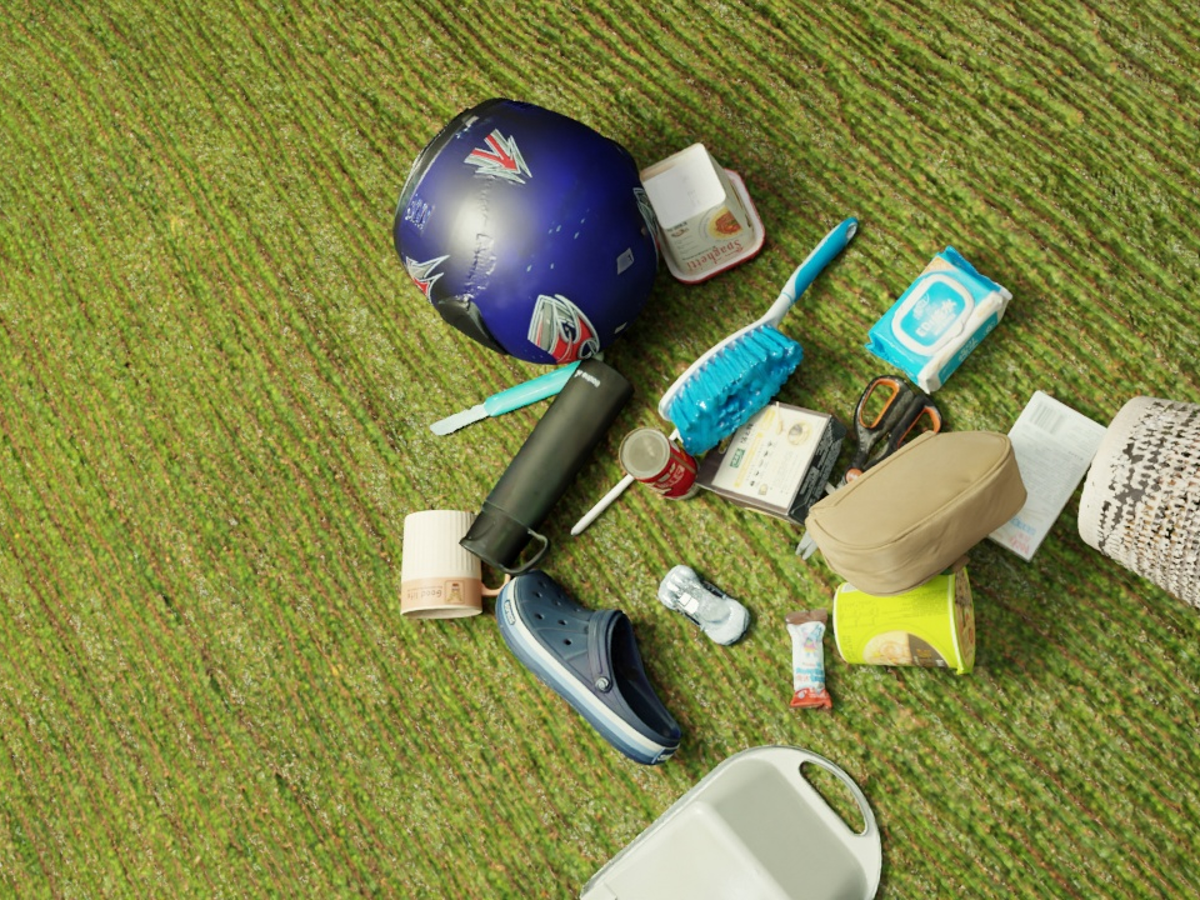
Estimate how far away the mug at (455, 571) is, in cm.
124.5
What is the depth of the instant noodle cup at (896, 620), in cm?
112.3
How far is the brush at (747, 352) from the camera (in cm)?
121.0
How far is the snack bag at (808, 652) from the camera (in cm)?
116.7
